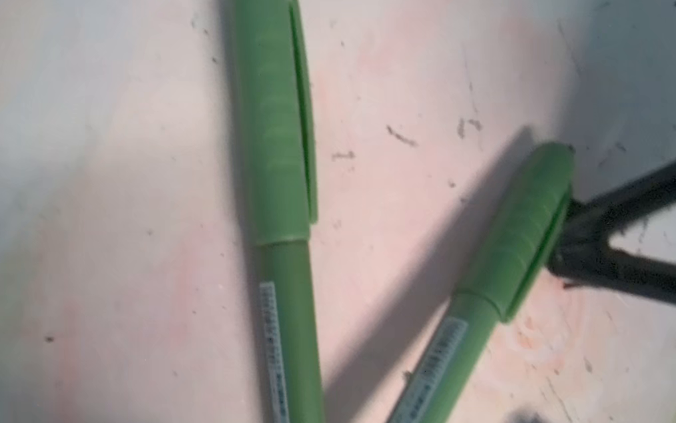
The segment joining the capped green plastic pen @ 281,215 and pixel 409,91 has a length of 2.3 inches.
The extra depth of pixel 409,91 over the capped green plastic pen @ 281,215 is 1.6 inches.
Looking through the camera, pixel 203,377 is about 3.5 inches away.
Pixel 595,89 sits 7.1 inches from the camera.
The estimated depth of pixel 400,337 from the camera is 4.7 inches.
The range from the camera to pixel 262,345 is 3.8 inches.
